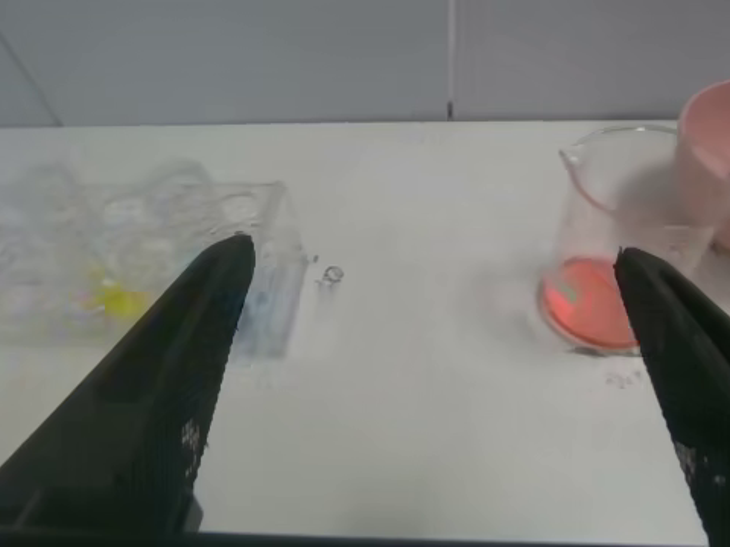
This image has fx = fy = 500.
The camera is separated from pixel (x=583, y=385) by 273 mm.
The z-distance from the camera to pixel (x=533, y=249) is 345 mm.
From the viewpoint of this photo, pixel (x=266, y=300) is 336 mm away.
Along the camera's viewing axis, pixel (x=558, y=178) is 391 mm out.
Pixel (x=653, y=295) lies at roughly 99 mm from the camera.
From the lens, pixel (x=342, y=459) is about 263 mm away.
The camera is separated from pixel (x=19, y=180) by 473 mm.
